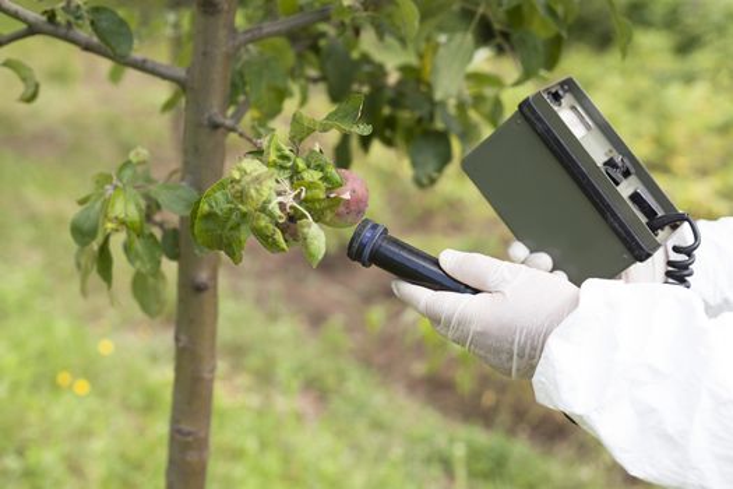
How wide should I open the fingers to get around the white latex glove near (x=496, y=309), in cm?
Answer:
A gripper closing on the white latex glove near (x=496, y=309) needs an opening of about 9.7 cm.
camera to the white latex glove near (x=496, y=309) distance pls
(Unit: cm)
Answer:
The z-distance from the camera to the white latex glove near (x=496, y=309) is 125.3 cm.
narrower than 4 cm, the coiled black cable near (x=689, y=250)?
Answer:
Yes
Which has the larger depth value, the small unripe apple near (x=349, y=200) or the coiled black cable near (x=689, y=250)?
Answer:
Seen from the camera, of the small unripe apple near (x=349, y=200) and the coiled black cable near (x=689, y=250) the further one is the coiled black cable.
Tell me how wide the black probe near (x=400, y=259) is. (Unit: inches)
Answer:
The estimated width of the black probe near (x=400, y=259) is 1.1 in.
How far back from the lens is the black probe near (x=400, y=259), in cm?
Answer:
Seen from the camera, the black probe near (x=400, y=259) lies at a depth of 117.1 cm.
